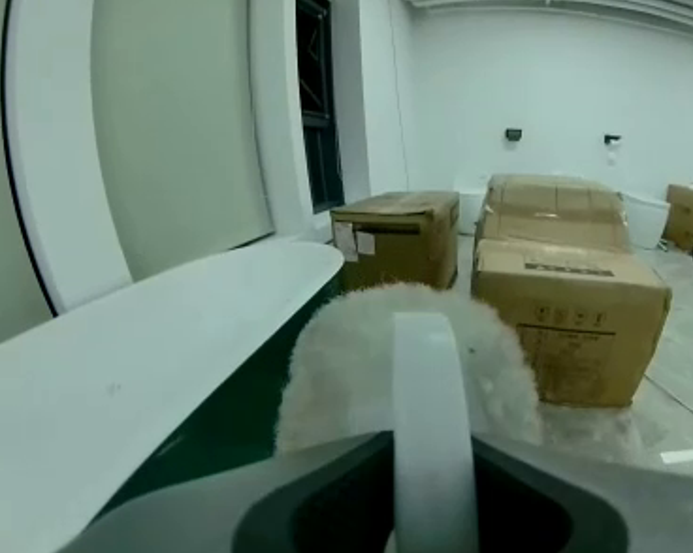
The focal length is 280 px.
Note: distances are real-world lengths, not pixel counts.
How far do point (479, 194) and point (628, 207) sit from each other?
1.48 metres

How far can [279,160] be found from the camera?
1.28 metres

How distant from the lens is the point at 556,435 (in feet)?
1.91

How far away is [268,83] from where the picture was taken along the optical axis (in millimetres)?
1162

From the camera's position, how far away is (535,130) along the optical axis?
2.27 metres

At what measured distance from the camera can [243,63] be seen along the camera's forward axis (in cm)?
112.5

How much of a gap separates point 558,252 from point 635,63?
308.4 centimetres

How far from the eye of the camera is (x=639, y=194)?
1823 millimetres

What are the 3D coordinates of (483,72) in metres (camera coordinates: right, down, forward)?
(1.255, -2.111, 2.298)

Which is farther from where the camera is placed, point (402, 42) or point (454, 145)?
point (454, 145)

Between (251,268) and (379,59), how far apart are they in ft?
6.41

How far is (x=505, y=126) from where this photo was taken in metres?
2.40

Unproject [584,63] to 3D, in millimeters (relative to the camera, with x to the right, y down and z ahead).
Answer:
(2169, -2205, 1780)

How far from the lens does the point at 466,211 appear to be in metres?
2.44

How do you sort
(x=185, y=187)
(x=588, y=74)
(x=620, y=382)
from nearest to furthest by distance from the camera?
(x=620, y=382)
(x=185, y=187)
(x=588, y=74)

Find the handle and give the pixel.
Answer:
(432, 448)

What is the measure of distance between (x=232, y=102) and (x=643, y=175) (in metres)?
3.59

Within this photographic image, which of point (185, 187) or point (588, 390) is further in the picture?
point (185, 187)
